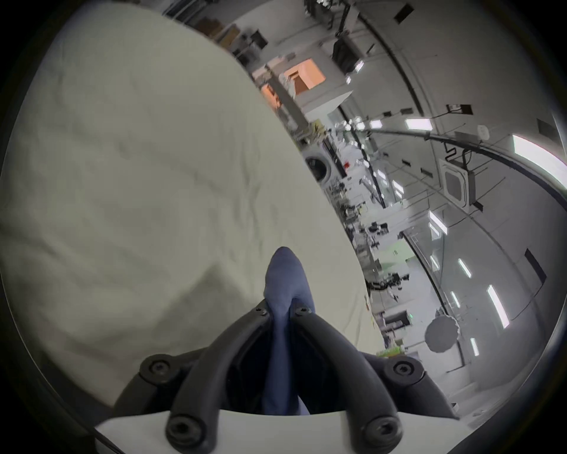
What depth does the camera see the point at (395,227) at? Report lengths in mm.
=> 6671 millimeters.
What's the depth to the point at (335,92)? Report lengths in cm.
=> 490.7 centimeters.
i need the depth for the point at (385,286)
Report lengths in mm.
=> 3914 millimeters.
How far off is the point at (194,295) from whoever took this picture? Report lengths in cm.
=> 12.1 centimeters.
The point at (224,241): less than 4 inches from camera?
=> Nope.
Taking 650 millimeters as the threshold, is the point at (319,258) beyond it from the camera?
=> Nope.
